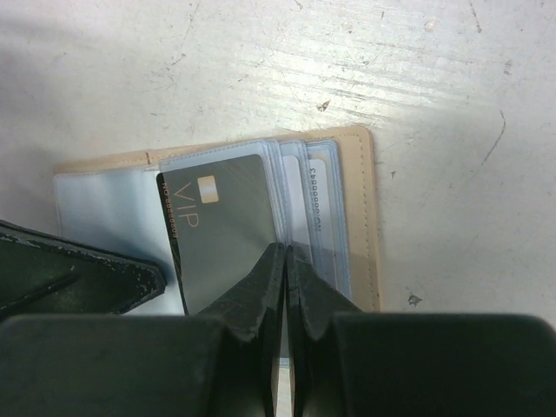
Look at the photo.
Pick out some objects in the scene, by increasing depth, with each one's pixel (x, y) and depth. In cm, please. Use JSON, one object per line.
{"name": "beige card holder", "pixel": [354, 142], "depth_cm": 14.8}
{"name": "white card", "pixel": [319, 187], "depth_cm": 14.9}
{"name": "white card", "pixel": [300, 233], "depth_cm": 15.3}
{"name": "black card", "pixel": [220, 222], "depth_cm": 16.3}

